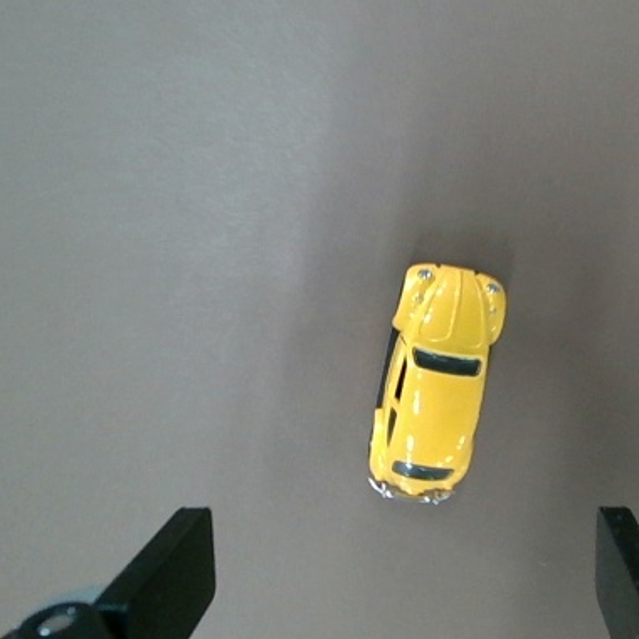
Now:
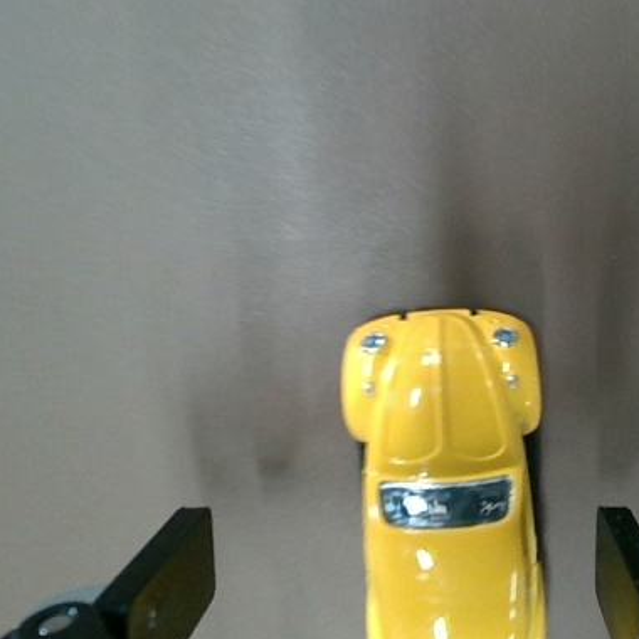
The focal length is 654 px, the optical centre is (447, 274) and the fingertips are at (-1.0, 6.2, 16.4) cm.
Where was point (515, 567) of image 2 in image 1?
[472, 411]
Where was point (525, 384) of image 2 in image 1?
[497, 316]
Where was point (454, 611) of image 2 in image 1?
[429, 428]
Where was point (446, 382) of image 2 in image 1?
[460, 304]
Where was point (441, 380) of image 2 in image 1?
[457, 303]
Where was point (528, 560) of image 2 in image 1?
[476, 408]
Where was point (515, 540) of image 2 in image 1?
[476, 392]
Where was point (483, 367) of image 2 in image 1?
[480, 303]
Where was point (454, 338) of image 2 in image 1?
[467, 283]
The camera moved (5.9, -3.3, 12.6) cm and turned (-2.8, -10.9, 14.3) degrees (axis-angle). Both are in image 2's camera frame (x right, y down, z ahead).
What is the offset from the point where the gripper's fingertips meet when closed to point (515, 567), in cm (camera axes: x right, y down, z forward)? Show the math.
In image 1: (472, 411)
Lens distortion: small
With the camera's turn undone = (472, 411) rotated by (2.8, 10.9, -14.3) degrees = (627, 356)
Shift in y = 356 - 567 = -211 px
Pixels from centre = 356 - 274 = 82 px
Depth = (focal length * move down - pixels from centre * move ahead) / shift = (654 * (-3.3) - 82 * 12.6) / (-211) = (-2158.2 - 1033.2) / (-211) = -3191.4 / (-211) = 15.1 cm
Right of the camera = (x - centre x) * depth / focal length = (515 - 447) * 15.1 / 654 = 1.6 cm
Down from the camera = (y - centre y) * depth / focal length = (567 - 274) * 15.1 / 654 = 6.8 cm
Offset = (right, down, depth) - fingertips = (1.6, 6.8, 15.1) - (-1.0, 6.2, 16.4) = (2.6, 0.6, -1.3) cm
Is that point where the fingertips would close? maybe
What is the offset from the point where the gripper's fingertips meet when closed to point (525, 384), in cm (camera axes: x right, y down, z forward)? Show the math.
In image 1: (497, 316)
Lens distortion: small
With the camera's turn undone = (497, 316) rotated by (2.8, 10.9, -14.3) degrees = (629, 255)
Shift in y = 255 - 384 = -129 px
Pixels from centre = 255 - 274 = -19 px
Depth = (focal length * move down - pixels from centre * move ahead) / shift = (654 * (-3.3) - (-19) * 12.6) / (-129) = (-2158.2 - (-239.4)) / (-129) = -1918.8 / (-129) = 14.9 cm
Right of the camera = (x - centre x) * depth / focal length = (525 - 447) * 14.9 / 654 = 1.8 cm
Down from the camera = (y - centre y) * depth / focal length = (384 - 274) * 14.9 / 654 = 2.5 cm
Offset = (right, down, depth) - fingertips = (1.8, 2.5, 14.9) - (-1.0, 6.2, 16.4) = (2.8, -3.7, -1.5) cm
Is that point where the fingertips would close? no
